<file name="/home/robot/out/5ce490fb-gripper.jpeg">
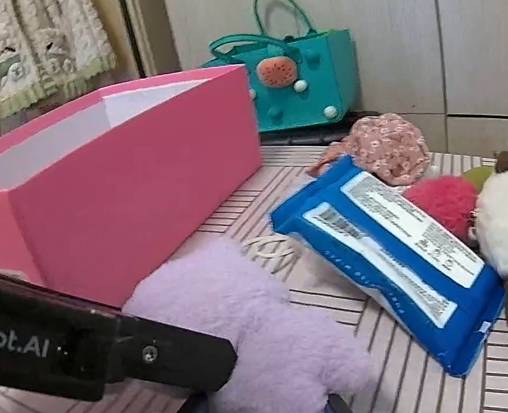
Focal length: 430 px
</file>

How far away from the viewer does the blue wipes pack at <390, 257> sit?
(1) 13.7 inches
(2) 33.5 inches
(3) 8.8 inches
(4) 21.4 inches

(3)

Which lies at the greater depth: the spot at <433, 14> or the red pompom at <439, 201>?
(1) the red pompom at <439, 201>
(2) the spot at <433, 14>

(2)

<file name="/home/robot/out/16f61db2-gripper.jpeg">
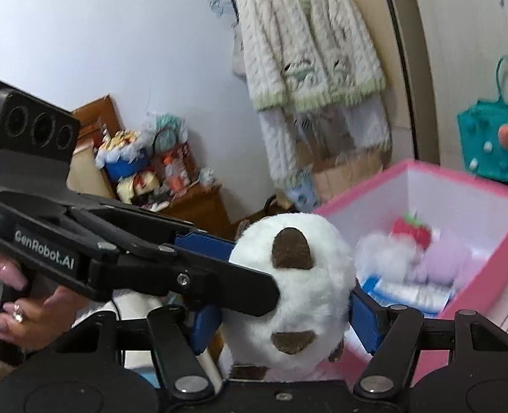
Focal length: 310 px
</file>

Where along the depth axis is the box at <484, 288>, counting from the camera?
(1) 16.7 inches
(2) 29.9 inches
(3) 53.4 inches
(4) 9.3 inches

(4)

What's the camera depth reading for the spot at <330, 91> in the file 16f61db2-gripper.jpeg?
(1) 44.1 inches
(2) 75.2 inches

(1)

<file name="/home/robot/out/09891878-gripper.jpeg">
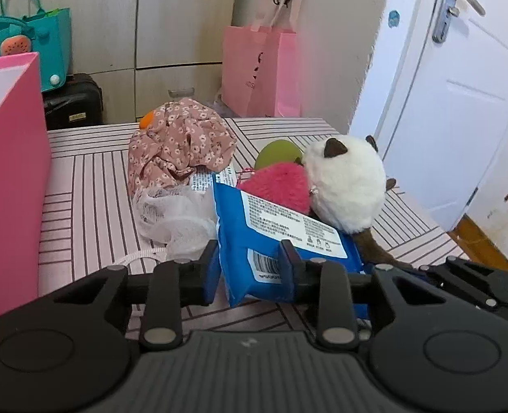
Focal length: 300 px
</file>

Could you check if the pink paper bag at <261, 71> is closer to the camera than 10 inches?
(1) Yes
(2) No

(2)

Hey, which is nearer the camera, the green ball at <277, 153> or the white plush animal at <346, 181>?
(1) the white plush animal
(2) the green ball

(1)

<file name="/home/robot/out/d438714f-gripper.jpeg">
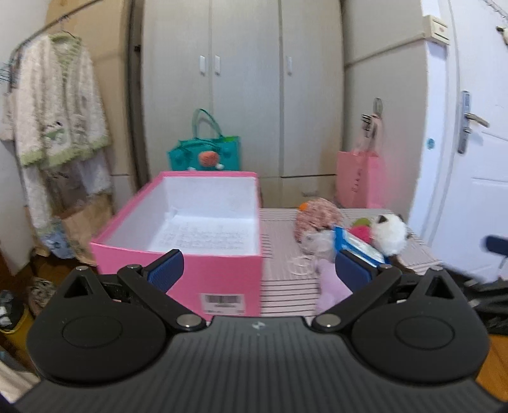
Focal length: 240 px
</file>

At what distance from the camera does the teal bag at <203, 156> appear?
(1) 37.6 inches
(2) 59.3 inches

(1)

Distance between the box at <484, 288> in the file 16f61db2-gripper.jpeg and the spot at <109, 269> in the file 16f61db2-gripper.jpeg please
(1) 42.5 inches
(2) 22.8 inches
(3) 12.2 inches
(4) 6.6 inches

(3)

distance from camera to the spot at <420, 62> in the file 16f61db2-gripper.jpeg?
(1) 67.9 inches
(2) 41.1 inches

(2)

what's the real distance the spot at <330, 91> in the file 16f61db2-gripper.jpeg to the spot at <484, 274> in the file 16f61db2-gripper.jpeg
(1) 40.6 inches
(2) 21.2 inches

(1)

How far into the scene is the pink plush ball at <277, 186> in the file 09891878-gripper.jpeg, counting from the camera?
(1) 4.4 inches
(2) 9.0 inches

(2)

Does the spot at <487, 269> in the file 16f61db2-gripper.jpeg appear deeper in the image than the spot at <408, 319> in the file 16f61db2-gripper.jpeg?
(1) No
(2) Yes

(2)

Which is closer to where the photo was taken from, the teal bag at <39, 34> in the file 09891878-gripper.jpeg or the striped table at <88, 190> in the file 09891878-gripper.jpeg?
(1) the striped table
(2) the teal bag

(1)

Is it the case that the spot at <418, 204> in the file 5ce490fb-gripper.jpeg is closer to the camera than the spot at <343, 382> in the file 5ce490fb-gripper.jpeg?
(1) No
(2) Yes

(1)

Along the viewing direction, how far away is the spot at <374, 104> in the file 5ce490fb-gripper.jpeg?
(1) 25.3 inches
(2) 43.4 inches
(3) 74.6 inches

(2)

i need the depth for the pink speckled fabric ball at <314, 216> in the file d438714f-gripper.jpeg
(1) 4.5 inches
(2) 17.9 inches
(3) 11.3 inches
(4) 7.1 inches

(2)

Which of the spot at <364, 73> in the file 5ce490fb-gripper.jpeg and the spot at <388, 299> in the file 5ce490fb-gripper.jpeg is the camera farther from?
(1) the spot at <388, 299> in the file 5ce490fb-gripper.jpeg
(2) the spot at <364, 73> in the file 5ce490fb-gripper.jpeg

(2)

